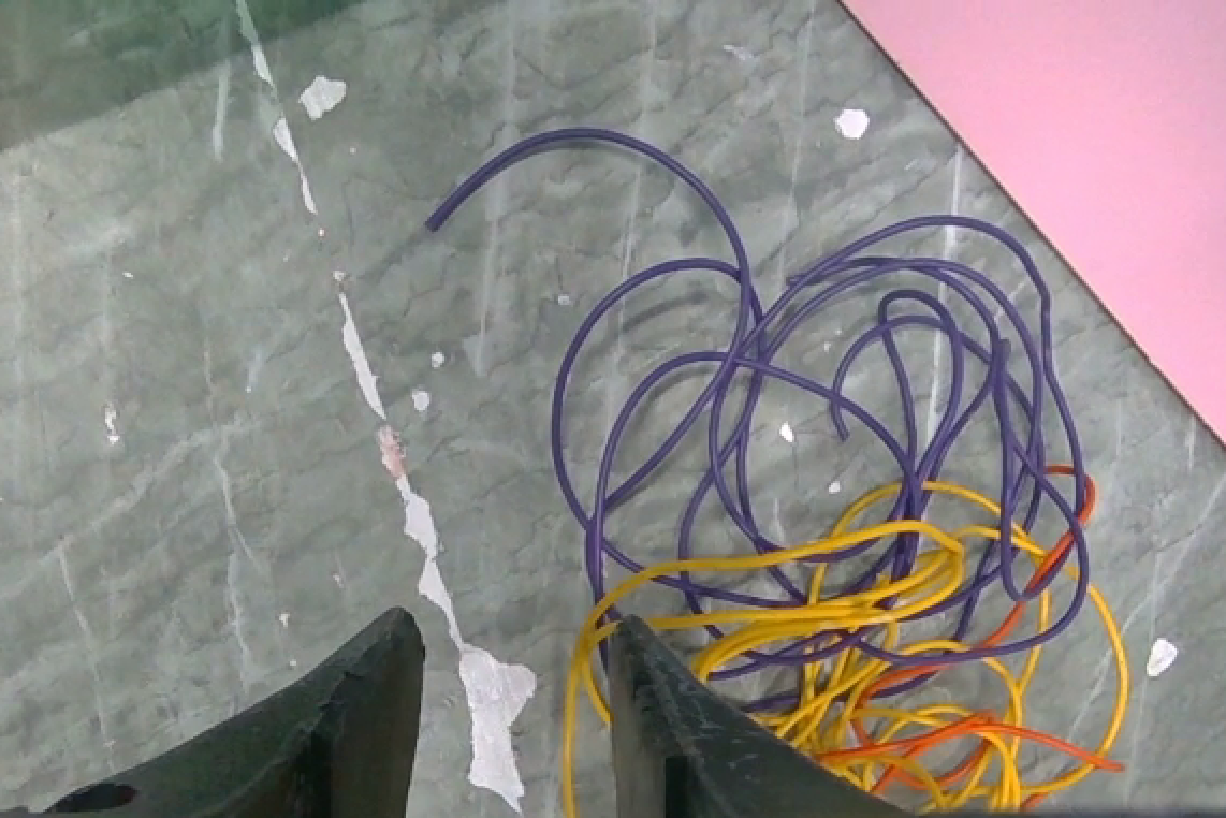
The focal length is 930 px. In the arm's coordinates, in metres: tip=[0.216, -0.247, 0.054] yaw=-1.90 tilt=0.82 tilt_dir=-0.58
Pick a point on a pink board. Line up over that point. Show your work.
Pink board: at (1220, 140)
Going straight down, the gripper lands at: (465, 581)
Error right in the image ≈ 0.184 m
Error up in the image ≈ 0.103 m
Image right, in the arm's axes = (cos(yaw), sin(yaw)) = (cos(-1.90), sin(-1.90)) = (-0.323, -0.946)
Image up, in the arm's axes = (-sin(yaw), cos(yaw)) = (0.946, -0.323)
Move = error right * image right + error up * image up = 0.184 * (-0.323, -0.946) + 0.103 * (0.946, -0.323) = (0.038, -0.207) m
Goal = tip + move = (0.216, -0.247) + (0.038, -0.207) = (0.254, -0.454) m
Length of the move = sqrt(0.038^2 + (-0.207)^2) = 0.210 m
Lined up already (within 0.02 m)? 0.210 >= 0.02, so no
